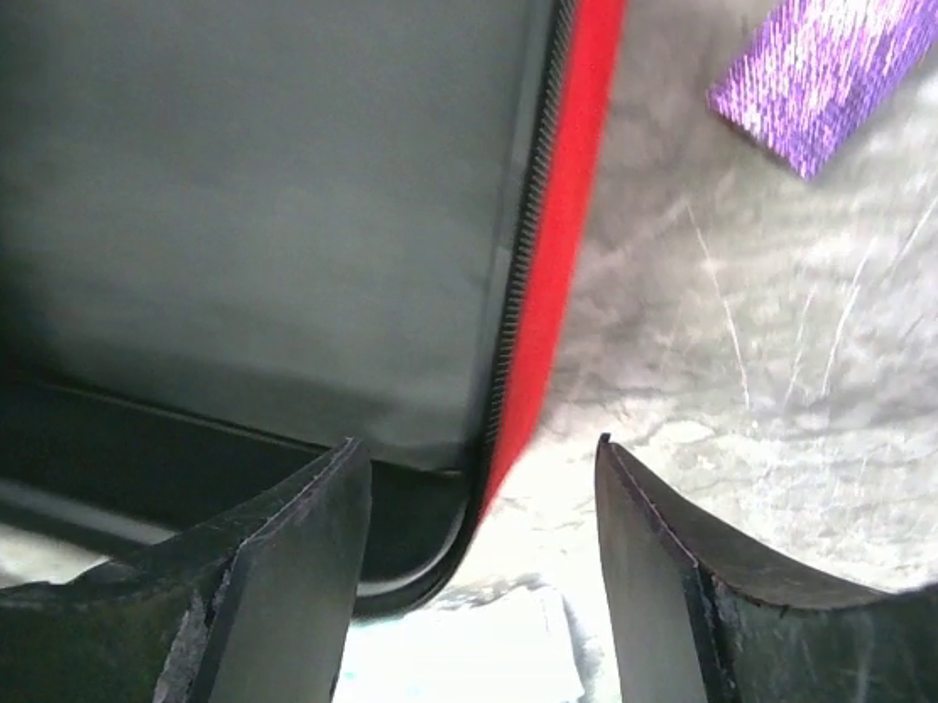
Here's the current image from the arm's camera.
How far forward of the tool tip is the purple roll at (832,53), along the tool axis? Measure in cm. about 8.3cm
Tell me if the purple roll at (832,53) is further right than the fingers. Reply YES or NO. YES
